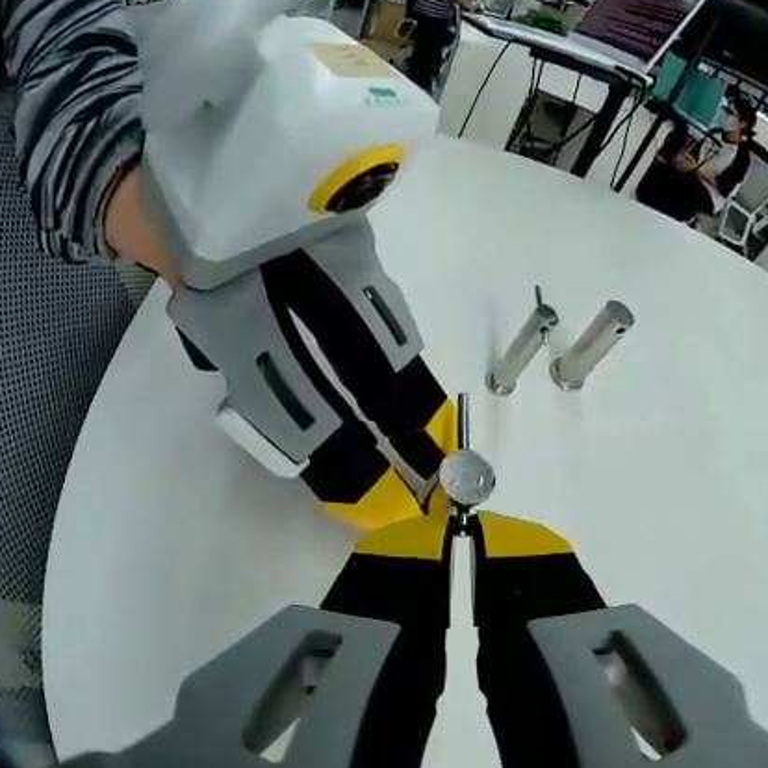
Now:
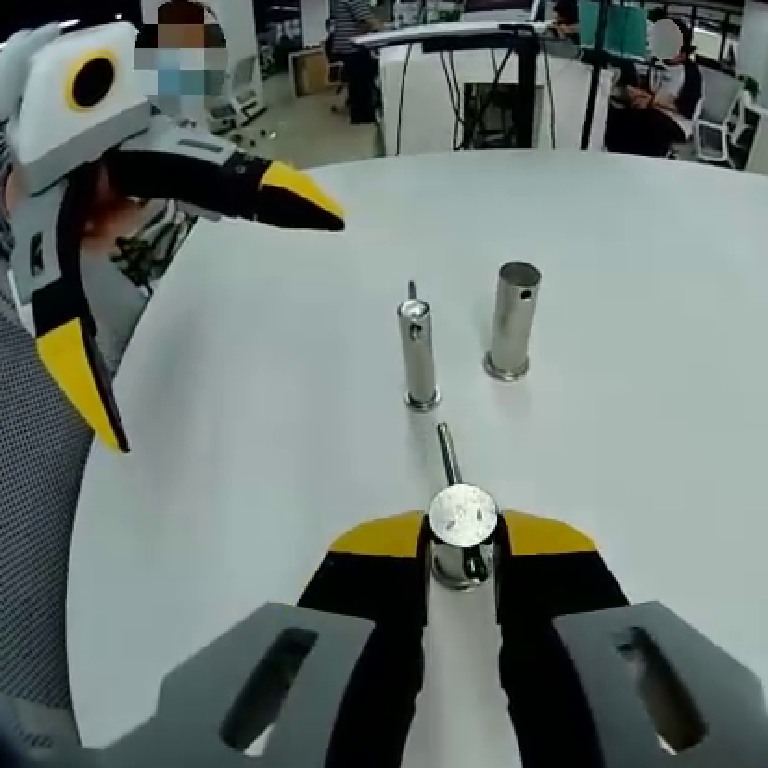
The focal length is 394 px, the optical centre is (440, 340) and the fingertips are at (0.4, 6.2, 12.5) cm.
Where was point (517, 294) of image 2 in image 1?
[614, 328]
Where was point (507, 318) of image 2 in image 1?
[593, 340]
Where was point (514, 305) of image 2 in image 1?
[605, 334]
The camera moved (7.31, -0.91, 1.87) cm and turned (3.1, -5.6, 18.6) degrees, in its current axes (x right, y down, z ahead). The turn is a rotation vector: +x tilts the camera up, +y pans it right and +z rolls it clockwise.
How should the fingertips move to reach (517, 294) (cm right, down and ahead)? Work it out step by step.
Match in image 1: (614, 328)
Lens distortion: too large to triangulate
Estimated depth ≈ 17.4 cm
Right of the camera = (x - centre x) × depth / focal length = (517 - 440) × 17.4 / 394 = 3.4 cm
Down from the camera = (y - centre y) × depth / focal length = (294 - 340) × 17.4 / 394 = -2.0 cm
Offset = (right, down, depth) - fingertips = (3.4, -2.0, 17.4) - (0.4, 6.2, 12.5) = (3.0, -8.2, 4.9) cm
Is that point where the fingertips would close? no
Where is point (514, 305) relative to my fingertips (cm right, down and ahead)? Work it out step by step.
Match in image 1: (605, 334)
Lens distortion: too large to triangulate
Estimated depth ≈ 17.8 cm
Right of the camera = (x - centre x) × depth / focal length = (514 - 440) × 17.8 / 394 = 3.3 cm
Down from the camera = (y - centre y) × depth / focal length = (305 - 340) × 17.8 / 394 = -1.6 cm
Offset = (right, down, depth) - fingertips = (3.3, -1.6, 17.8) - (0.4, 6.2, 12.5) = (2.9, -7.8, 5.3) cm
Is that point where the fingertips would close? no
